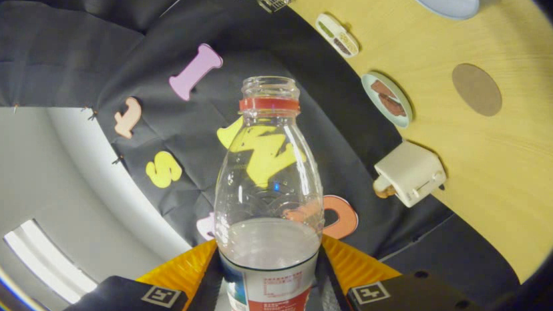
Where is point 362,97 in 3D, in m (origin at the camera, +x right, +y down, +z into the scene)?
(0.319, -0.241, 0.740)

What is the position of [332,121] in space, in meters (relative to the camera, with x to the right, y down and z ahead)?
(0.214, -0.147, 0.799)

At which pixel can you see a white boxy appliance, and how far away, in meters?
(411,173), 0.504 meters

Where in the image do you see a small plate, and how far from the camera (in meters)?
[387, 99], 0.527 meters

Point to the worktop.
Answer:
(501, 181)

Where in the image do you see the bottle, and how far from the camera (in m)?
(268, 214), 0.095 m

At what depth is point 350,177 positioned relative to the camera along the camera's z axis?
0.857 metres

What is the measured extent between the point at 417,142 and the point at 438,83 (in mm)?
373

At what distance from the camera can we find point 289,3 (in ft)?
1.643

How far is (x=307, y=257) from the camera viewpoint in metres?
0.099

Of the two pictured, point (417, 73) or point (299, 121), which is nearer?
point (417, 73)

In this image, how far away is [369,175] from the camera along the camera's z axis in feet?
2.734

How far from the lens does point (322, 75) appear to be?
0.752 meters

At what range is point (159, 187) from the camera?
1.191 m

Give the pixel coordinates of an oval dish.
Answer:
(336,34)

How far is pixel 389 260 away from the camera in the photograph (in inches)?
35.14

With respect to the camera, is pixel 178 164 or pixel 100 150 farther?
pixel 100 150

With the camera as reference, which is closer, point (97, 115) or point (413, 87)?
point (413, 87)

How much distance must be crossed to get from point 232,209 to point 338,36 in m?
0.579

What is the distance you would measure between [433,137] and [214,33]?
94.0 cm

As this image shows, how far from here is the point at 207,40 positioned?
80.6 cm

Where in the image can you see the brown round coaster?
(475, 89)

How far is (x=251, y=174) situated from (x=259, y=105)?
3.7 centimetres
